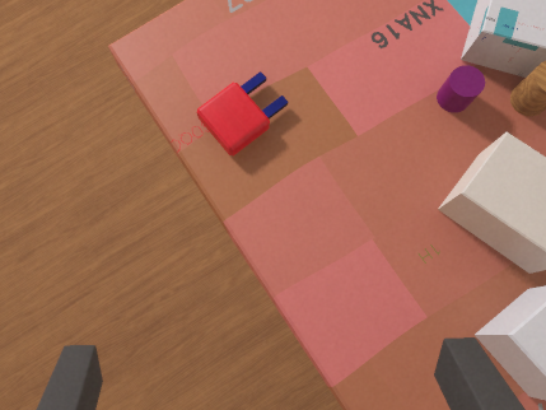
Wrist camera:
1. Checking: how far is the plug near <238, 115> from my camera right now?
around 12.6 in
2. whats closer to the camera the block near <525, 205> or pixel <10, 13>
the block near <525, 205>
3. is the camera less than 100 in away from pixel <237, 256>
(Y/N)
Y
